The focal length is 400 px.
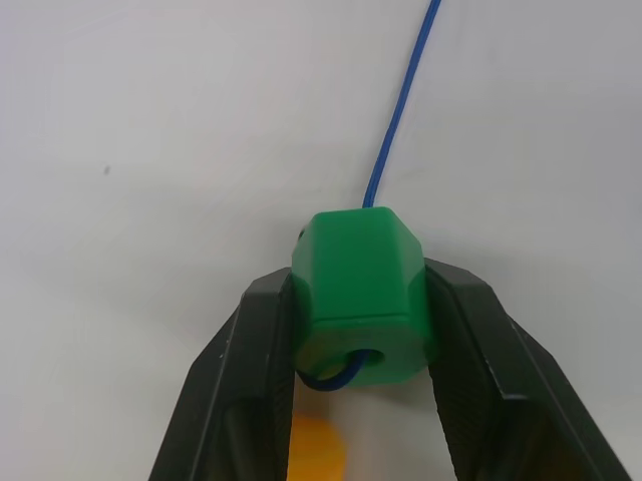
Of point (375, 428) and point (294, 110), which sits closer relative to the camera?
point (375, 428)

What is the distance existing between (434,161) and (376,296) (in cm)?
5.0

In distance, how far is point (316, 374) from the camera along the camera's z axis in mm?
87

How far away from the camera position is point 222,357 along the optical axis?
66 mm

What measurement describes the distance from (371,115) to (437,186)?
28 millimetres

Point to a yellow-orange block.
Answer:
(316, 453)

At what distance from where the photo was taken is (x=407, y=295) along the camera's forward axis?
7.5 centimetres

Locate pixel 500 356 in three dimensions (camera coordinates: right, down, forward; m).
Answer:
(0.028, 0.018, 0.061)

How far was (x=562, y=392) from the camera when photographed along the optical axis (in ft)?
0.196

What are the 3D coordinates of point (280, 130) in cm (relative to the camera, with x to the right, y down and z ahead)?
(-1.2, -3.4, 12.3)

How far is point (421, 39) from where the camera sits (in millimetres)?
113

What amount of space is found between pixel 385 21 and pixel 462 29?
23 millimetres

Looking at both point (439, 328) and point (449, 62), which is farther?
point (449, 62)

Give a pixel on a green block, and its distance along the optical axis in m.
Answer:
(363, 296), 0.076 m

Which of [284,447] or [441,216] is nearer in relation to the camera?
[284,447]

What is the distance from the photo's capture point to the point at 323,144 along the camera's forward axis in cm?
11.7

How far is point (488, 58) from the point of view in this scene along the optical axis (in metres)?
0.109

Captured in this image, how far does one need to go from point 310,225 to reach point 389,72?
0.055 metres

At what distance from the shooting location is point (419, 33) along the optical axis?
4.48 inches
